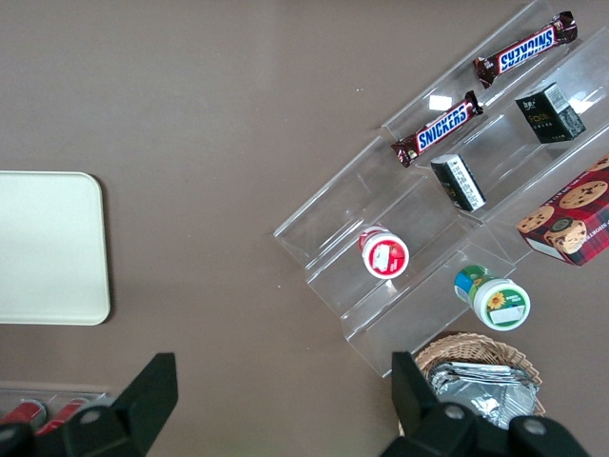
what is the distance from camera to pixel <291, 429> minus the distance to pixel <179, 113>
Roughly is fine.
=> 9 cm.
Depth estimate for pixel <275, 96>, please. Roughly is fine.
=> 58 cm.
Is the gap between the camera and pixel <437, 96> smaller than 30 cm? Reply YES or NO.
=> NO.
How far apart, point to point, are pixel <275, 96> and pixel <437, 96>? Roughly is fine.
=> 25 cm.
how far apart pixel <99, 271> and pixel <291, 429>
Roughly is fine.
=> 43 cm.
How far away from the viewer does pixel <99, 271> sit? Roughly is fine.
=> 64 cm.
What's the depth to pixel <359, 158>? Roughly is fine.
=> 59 cm.
